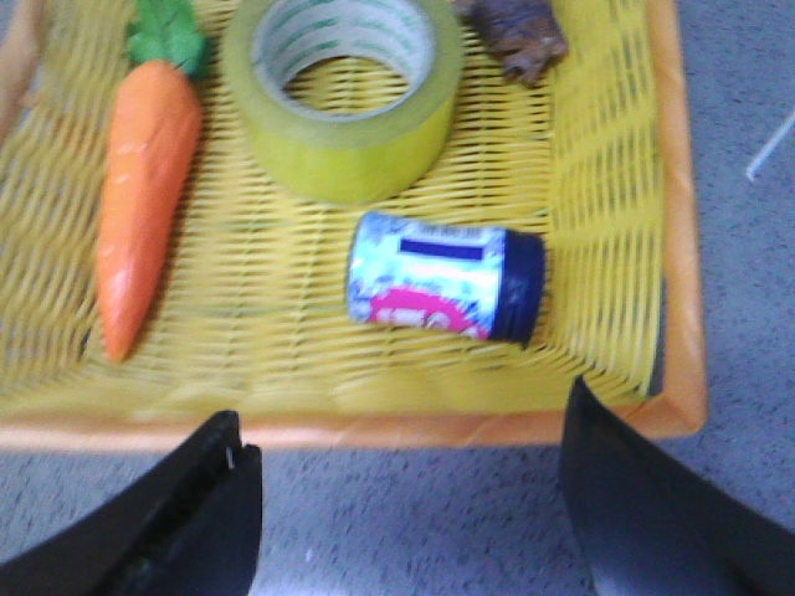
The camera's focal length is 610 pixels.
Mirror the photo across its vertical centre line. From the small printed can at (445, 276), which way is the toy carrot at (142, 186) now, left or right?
Right.
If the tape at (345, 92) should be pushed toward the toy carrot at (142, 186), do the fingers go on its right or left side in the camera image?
Right.
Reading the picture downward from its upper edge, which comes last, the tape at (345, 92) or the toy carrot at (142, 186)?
The toy carrot.
